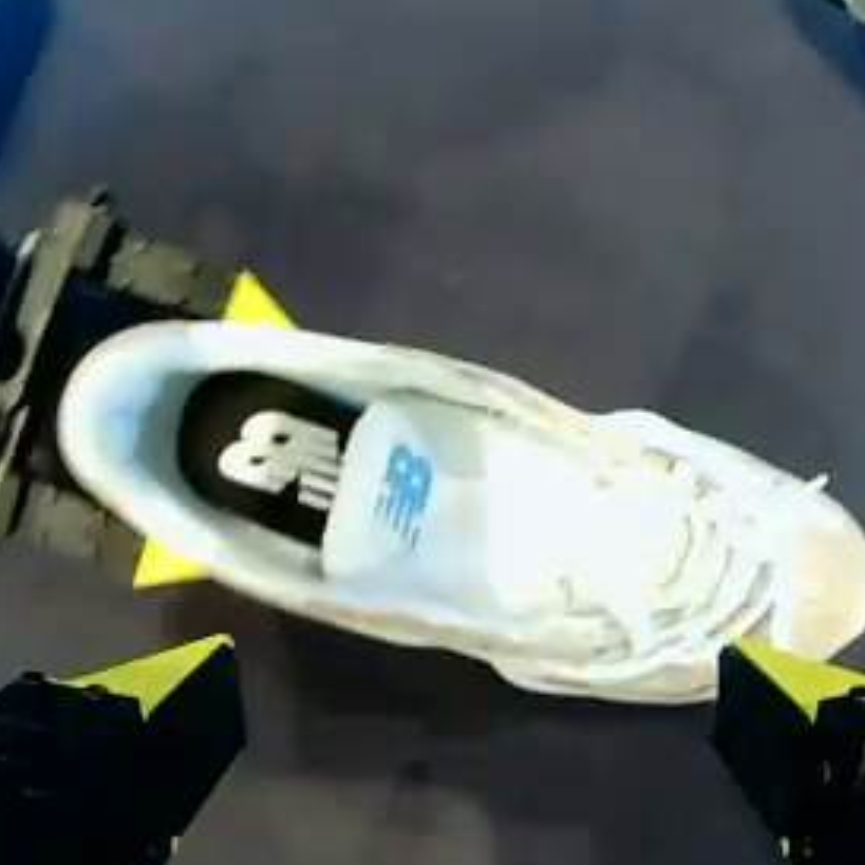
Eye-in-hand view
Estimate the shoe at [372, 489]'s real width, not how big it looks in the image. ~78 millimetres
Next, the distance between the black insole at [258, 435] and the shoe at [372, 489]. ~79 millimetres
